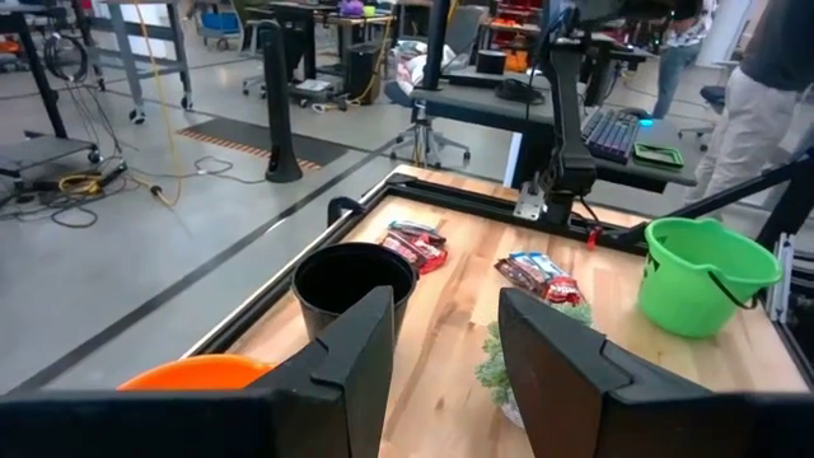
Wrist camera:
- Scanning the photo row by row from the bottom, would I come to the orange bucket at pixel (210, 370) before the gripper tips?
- yep
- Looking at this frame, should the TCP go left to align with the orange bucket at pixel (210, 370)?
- yep
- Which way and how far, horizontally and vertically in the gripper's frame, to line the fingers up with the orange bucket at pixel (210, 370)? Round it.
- 0.18 m left / 0.17 m down
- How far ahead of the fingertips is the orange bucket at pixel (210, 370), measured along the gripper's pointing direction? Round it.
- 0.19 m
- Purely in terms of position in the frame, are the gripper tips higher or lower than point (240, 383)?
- higher
